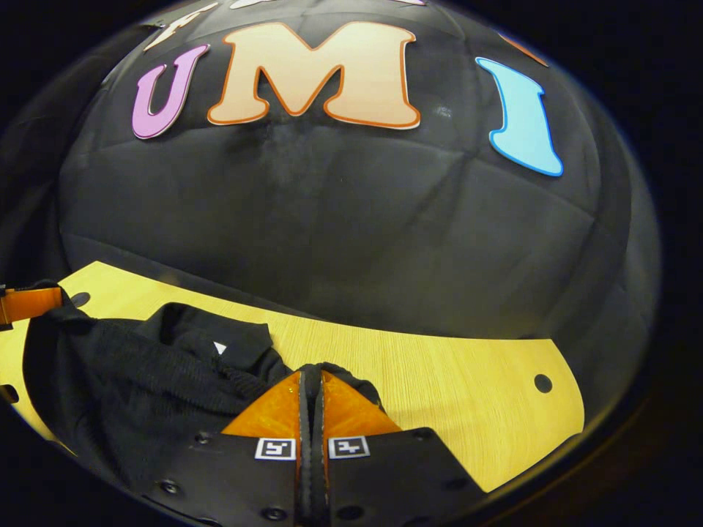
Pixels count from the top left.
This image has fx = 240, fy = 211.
(1) What is the true 3D distance from the surface at x=362, y=216 to the surface at x=329, y=216 (mm)? Roughly is fine.
Solution: approx 45 mm
(2) What's the range from the camera to the surface at x=454, y=249 (mm)? Roughly is fine.
Solution: 322 mm.
(3) What depth does the camera see the surface at x=318, y=188 at (mm)? Roughly is fine.
Solution: It's roughly 308 mm from the lens.
(4) Please verify whether the lens is less than 61 mm from the surface at x=346, y=397. (yes/no)
Solution: no
(5) The surface at x=454, y=249 from the surface at x=503, y=329, distance (mm)? Roughly is fine.
Solution: 199 mm or so.
(6) Would the surface at x=503, y=329 be more than 200 mm from the camera in this shot? (yes/no)
Solution: yes
(7) what is distance between the surface at x=318, y=188 and the surface at x=485, y=302
In mm, please. Roughly is fine.
Solution: I get 318 mm.
